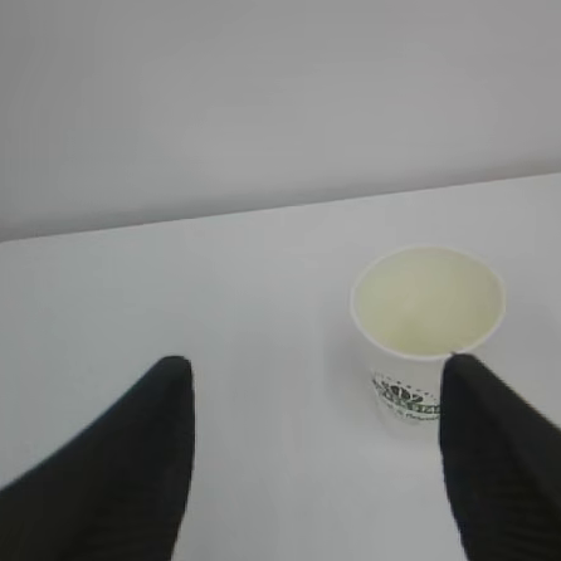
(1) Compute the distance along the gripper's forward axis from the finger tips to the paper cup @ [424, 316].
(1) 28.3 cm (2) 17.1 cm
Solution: 1
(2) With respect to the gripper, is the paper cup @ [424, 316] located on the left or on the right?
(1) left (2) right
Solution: 2
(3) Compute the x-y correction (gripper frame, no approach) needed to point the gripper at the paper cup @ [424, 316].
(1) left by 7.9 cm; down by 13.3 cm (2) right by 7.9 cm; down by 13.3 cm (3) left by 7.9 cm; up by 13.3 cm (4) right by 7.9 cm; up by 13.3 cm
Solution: 2
